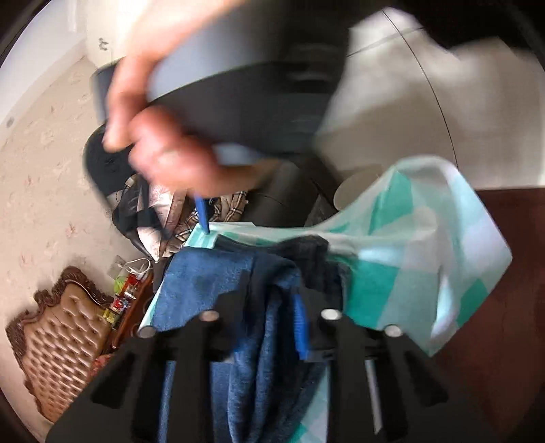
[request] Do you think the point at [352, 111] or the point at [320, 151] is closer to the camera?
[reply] The point at [352, 111].
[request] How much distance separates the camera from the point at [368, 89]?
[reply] Roughly 55.1 cm.
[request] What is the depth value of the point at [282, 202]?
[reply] Roughly 75.1 cm.
